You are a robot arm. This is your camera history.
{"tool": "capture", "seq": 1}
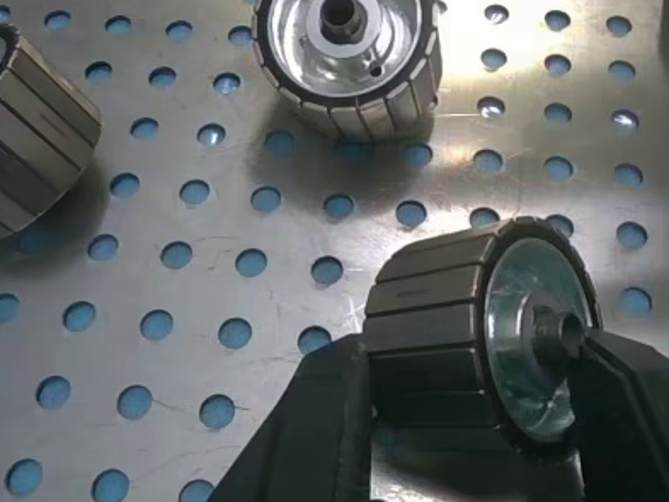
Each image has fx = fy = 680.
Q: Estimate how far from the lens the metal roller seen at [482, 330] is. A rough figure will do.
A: It's roughly 9cm from the lens.
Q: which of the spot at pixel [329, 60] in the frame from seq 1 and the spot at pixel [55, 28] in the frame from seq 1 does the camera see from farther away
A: The spot at pixel [55, 28] in the frame from seq 1, it's more distant.
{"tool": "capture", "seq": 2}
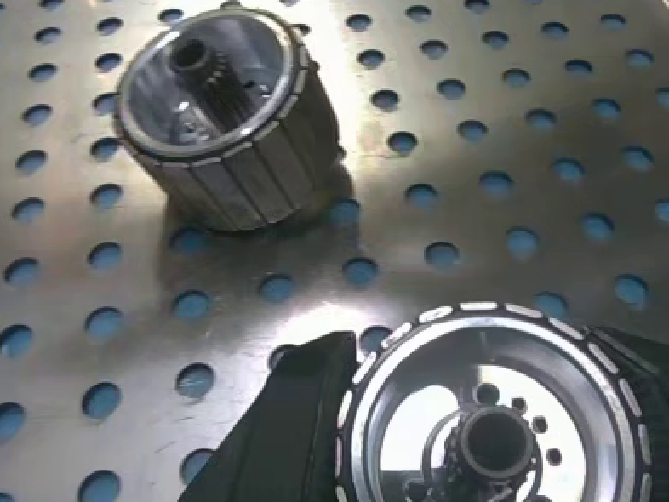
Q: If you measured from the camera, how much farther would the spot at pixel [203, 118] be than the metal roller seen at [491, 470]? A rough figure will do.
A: The gap is 4cm.
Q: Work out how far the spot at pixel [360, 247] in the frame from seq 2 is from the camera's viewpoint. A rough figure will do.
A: Roughly 12cm.
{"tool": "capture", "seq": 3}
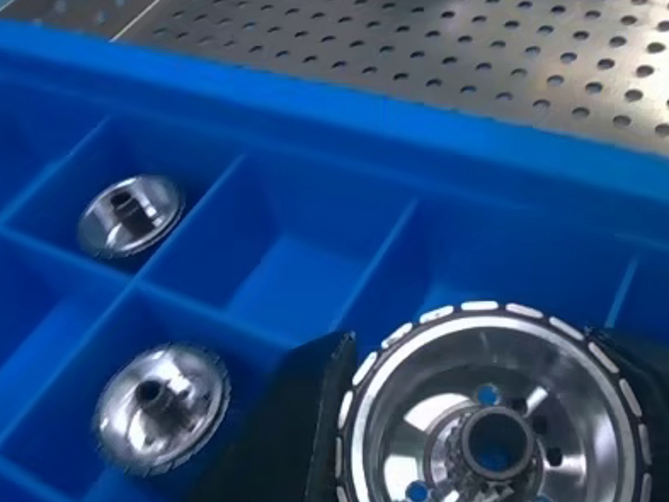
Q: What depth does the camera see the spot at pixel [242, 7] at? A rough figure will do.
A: 34cm.
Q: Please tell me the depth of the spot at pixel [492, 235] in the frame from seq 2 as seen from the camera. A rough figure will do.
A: 12cm, roughly.
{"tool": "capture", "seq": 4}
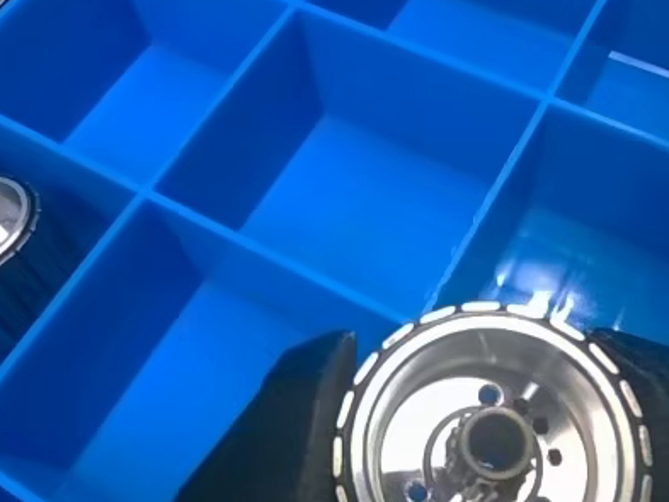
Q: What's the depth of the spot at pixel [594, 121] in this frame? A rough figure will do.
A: Around 12cm.
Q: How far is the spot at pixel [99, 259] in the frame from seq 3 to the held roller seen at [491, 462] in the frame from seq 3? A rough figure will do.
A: Around 15cm.
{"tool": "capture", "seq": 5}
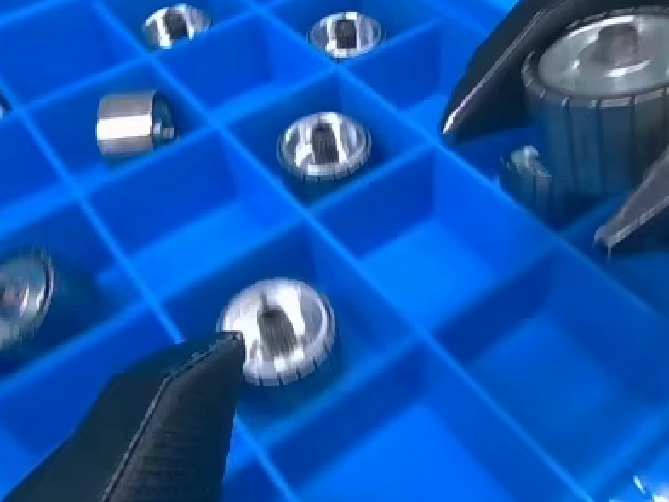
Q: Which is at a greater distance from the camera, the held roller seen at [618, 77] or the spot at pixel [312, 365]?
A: The spot at pixel [312, 365] is further away.
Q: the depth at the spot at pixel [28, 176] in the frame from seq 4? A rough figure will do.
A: That's 15cm.
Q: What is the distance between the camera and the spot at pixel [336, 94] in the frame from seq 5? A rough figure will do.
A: It's roughly 26cm from the lens.
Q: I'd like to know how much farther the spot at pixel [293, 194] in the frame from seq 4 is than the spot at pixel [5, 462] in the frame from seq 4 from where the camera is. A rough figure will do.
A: About 5cm.
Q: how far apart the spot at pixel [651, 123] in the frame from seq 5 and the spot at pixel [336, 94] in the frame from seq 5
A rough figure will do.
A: roughly 15cm
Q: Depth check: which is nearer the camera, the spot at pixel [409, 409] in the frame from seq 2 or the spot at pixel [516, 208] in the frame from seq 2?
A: The spot at pixel [409, 409] in the frame from seq 2, it seems.
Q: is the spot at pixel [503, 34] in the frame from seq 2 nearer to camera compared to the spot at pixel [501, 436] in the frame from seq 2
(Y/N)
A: N
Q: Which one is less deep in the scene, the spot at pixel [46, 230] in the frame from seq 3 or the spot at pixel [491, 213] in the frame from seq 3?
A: Going with the spot at pixel [491, 213] in the frame from seq 3.
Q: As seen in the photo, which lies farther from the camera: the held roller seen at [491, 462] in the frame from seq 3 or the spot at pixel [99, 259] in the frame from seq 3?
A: That would be the spot at pixel [99, 259] in the frame from seq 3.
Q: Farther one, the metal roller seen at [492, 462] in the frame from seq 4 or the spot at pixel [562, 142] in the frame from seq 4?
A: The spot at pixel [562, 142] in the frame from seq 4 lies farther out.
